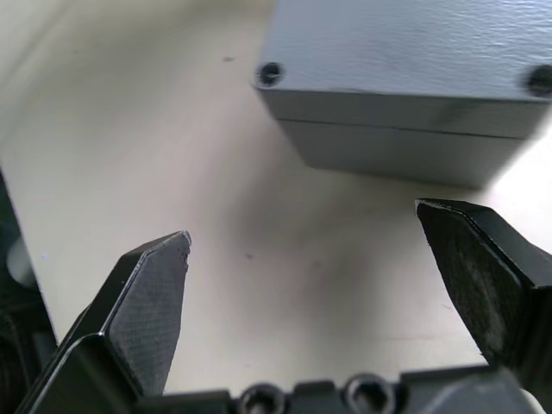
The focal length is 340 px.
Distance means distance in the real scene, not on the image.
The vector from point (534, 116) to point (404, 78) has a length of one inch.
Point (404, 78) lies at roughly three inches from the camera.
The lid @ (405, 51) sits three inches from the camera.
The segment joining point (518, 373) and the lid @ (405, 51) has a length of three inches.
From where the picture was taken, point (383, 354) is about five inches away.
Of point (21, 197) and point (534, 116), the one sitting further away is point (21, 197).
